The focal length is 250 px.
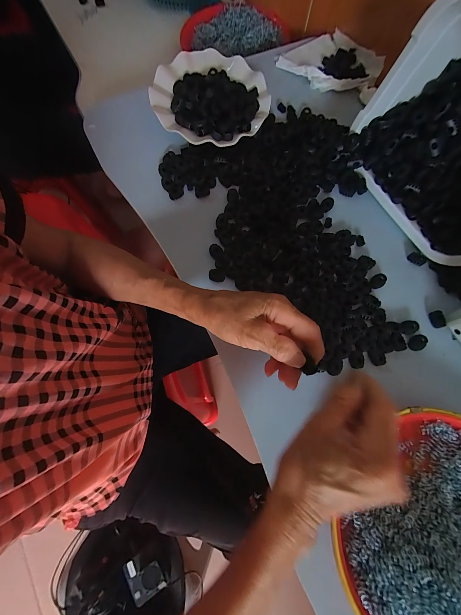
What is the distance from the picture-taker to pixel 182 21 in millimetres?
589

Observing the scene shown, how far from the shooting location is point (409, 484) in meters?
0.26

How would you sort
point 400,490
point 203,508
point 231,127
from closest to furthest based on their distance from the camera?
point 400,490 → point 231,127 → point 203,508

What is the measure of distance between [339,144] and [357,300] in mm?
235

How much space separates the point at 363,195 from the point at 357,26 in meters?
0.42

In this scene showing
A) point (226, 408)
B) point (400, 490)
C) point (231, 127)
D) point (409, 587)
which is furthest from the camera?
point (226, 408)

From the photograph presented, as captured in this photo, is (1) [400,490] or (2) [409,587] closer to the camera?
(1) [400,490]

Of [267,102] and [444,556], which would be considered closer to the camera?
[444,556]

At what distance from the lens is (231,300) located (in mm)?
234

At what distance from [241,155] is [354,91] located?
0.24 meters

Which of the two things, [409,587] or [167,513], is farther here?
[167,513]

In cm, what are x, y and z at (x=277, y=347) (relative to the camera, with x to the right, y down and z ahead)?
(4.2, 3.6, 22.5)

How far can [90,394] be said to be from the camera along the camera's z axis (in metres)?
0.26

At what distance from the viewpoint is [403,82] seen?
1.013 feet

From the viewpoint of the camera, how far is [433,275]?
347mm

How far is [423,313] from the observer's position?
32.8 cm

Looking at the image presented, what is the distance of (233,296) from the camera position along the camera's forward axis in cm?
23.8

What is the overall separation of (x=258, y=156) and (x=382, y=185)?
0.603ft

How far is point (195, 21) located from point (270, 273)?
2.164 ft

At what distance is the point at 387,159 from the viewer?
1.151 feet

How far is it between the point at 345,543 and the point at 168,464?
303mm

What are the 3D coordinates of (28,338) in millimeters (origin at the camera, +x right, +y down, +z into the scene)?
(-154, 23, 192)

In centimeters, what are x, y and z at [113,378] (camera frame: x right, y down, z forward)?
(-13.7, 8.3, 29.5)
